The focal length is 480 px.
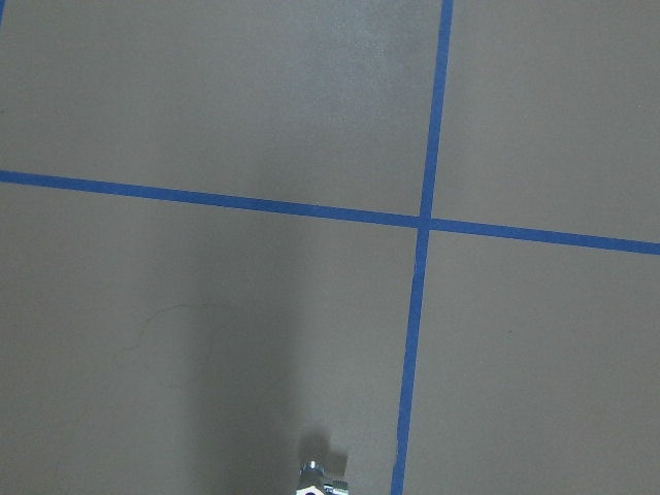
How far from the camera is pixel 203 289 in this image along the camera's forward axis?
412mm

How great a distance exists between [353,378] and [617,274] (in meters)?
0.246

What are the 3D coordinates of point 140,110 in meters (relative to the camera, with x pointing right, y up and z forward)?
(-0.168, 0.120, 0.422)

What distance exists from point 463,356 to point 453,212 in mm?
124

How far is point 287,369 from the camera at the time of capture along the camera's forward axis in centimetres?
40.7

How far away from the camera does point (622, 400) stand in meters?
0.406

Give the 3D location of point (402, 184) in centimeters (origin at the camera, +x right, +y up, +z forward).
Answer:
(6.4, 5.4, 41.8)

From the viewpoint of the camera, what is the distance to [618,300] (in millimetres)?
412

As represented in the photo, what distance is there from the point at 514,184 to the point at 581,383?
18.0 cm

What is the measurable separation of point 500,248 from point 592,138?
5.04 inches

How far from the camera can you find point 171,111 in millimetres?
422

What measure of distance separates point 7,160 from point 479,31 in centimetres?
43.5

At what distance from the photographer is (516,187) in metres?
0.417

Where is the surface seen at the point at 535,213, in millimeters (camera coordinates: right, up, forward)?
(180, 28, 416)

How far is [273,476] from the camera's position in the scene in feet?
1.315

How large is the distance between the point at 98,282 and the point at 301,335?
0.182 metres

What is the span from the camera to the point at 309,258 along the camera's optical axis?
0.413m

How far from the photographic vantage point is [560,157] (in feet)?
1.375
